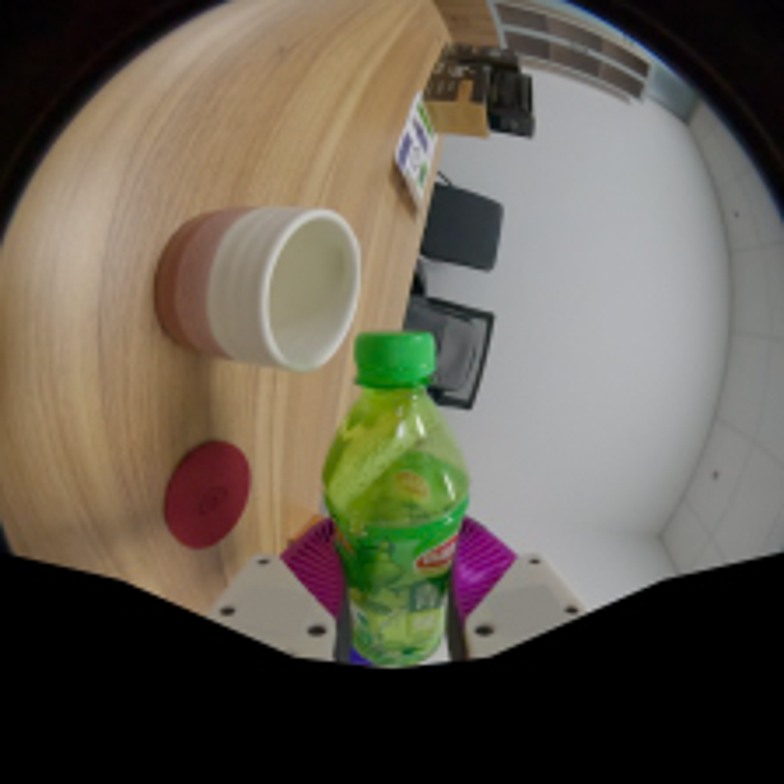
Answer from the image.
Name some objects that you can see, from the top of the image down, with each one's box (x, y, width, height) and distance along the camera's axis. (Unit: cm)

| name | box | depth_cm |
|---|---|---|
| black office chair | [420, 182, 84, 91] | 117.1 |
| pink and white cup | [154, 206, 206, 165] | 9.0 |
| black office chair | [406, 294, 88, 116] | 105.8 |
| red round coaster | [164, 441, 88, 109] | 17.7 |

